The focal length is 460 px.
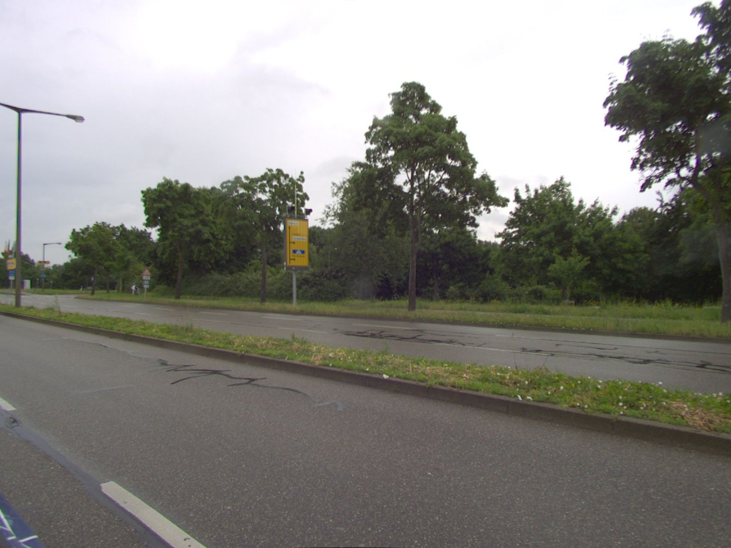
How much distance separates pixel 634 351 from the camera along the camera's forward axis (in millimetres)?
10406

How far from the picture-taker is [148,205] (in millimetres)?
35685

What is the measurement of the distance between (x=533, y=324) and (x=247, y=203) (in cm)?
2050

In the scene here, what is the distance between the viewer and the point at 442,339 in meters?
12.7

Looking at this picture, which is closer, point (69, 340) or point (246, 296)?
point (69, 340)

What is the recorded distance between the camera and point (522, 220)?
125ft

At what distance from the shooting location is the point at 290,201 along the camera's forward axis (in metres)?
32.4

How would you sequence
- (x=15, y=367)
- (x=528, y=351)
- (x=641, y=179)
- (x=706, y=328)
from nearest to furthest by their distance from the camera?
(x=15, y=367) < (x=528, y=351) < (x=706, y=328) < (x=641, y=179)

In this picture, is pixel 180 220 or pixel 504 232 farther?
pixel 504 232

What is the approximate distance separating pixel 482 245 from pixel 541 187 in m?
9.25

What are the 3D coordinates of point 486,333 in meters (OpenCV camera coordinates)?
(3.89, 1.87, 14.85)

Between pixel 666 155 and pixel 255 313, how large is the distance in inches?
863

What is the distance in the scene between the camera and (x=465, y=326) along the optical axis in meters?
18.5

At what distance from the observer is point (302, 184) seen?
96.4 ft

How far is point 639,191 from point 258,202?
20740mm

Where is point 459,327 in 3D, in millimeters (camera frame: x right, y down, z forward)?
(3807, 2102, 18604)

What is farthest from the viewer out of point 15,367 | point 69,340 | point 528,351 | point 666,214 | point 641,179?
point 666,214

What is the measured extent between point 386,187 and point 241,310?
12.1m

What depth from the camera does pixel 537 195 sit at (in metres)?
37.1

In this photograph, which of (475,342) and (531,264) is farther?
(531,264)

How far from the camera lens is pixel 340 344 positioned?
10838mm

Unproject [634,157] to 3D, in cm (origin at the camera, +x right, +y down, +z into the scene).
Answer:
(845, -356, 1455)

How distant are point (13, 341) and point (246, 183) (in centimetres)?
1959
